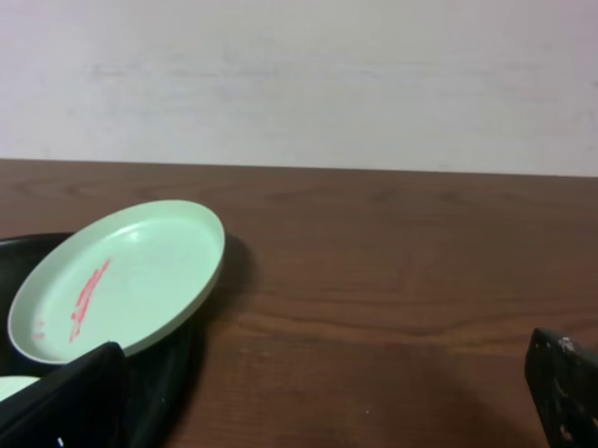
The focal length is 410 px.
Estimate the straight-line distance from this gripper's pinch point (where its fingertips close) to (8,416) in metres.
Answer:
0.058

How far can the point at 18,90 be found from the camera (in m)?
0.633

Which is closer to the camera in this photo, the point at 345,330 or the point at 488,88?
the point at 345,330

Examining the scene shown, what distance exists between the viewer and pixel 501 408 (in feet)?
0.871

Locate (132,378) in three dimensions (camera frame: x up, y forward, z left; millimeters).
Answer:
(-111, 294, 119)

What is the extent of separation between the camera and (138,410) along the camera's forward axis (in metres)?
0.273

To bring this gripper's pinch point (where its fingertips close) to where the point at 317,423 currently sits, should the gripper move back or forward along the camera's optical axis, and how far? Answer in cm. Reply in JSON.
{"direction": "forward", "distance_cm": 17.0}

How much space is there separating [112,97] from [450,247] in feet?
1.724

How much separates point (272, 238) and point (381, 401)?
9.03 inches

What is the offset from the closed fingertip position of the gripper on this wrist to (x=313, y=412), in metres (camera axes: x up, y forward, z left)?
(-0.093, 0.177, -0.006)

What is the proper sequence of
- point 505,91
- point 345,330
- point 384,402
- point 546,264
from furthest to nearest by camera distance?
point 505,91 > point 546,264 > point 345,330 > point 384,402

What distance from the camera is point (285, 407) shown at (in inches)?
10.88

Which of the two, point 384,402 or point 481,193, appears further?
point 481,193

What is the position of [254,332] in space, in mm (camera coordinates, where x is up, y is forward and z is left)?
(-90, 337, 36)

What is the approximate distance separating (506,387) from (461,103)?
1.288 feet

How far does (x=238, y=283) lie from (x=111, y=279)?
11.3 centimetres

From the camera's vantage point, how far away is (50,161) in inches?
27.08

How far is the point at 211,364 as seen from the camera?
31.1 cm

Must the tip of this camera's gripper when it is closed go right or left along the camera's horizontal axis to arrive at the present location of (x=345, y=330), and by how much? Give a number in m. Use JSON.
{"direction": "right", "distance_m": 0.035}

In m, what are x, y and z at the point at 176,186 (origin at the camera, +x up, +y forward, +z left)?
(0.055, 0.589, 0.176)

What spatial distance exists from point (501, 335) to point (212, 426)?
0.233 metres

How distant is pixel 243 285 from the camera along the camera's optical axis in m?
0.391

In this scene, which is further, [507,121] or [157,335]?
[507,121]

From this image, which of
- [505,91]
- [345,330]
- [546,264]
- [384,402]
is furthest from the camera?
[505,91]

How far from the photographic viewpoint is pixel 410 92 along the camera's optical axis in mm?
548

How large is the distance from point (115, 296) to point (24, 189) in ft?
1.159

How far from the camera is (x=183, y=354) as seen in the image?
0.306 meters
